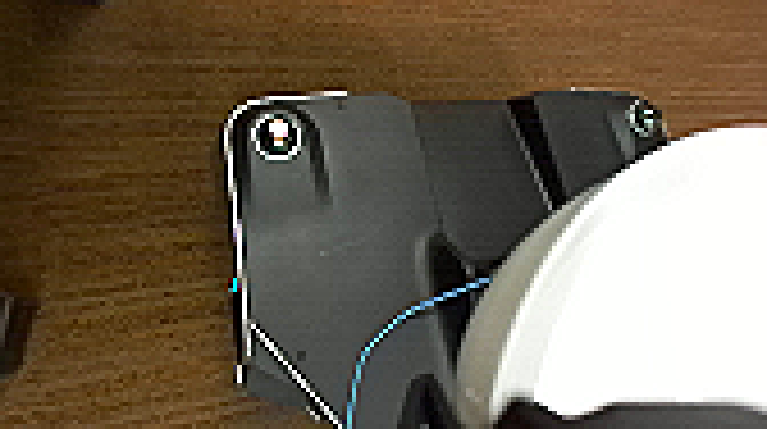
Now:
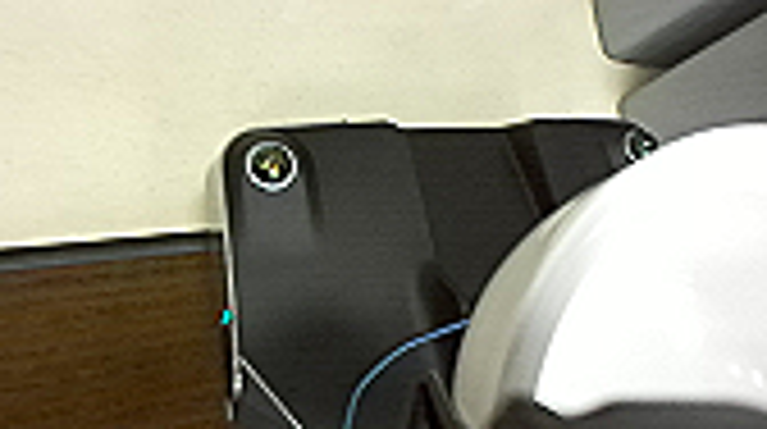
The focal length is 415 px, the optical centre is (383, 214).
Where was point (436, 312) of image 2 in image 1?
[441, 276]
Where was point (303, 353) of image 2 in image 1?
[311, 318]
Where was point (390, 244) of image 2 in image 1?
[395, 213]
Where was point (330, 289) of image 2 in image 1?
[337, 257]
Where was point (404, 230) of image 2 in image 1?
[408, 200]
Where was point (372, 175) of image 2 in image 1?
[376, 146]
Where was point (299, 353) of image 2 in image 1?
[307, 318]
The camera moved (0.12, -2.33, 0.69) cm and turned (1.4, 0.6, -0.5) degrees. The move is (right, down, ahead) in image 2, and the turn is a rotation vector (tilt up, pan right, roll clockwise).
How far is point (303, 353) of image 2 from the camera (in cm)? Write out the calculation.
Same point in image 1: (311, 318)
Lens distortion: small
Without the rotation = (311, 318) rotated by (-1.4, -0.6, 0.5) degrees = (305, 328)
Shift in y = 328 - 353 = -25 px
Pixels from centre = 328 - 214 = 114 px
Depth = (focal length * move down - pixels from centre * move ahead) / shift = (415 * (-2.33) - 114 * 0.69) / (-25) = (-966.95 - 78.66) / (-25) = -1045.61 / (-25) = 41.8 cm
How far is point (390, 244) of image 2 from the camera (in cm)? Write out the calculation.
Same point in image 1: (395, 213)
Lens distortion: small
Without the rotation = (395, 213) rotated by (-1.4, -0.6, 0.5) degrees = (391, 223)
Shift in y = 223 - 244 = -21 px
Pixels from centre = 223 - 214 = 9 px
Depth = (focal length * move down - pixels from centre * move ahead) / shift = (415 * (-2.33) - 9 * 0.69) / (-21) = (-966.95 - 6.21) / (-21) = -973.16 / (-21) = 46.3 cm
